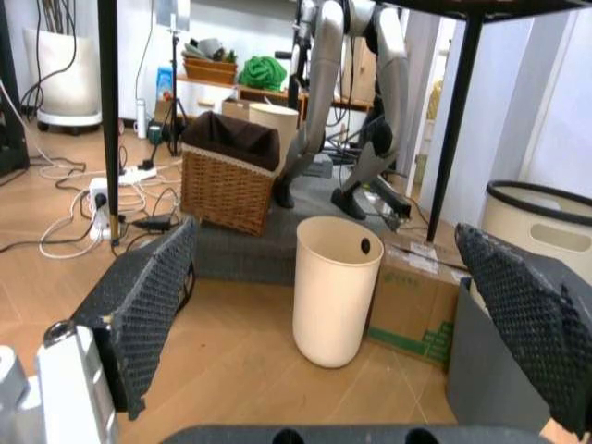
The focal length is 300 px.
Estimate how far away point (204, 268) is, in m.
1.020
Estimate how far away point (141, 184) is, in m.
1.590
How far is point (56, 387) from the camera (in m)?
0.059
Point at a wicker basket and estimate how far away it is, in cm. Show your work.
Position in the image: (225, 190)
Edges: (182, 178), (268, 204)
Size in pixels = sqrt((268 - 182)^2 + (204 - 178)^2) = 90 px
Real size ≈ 29.0 cm
Distance from the camera = focal length * real size / size in pixels = 300 * 29.0 / 90 = 96.7 cm
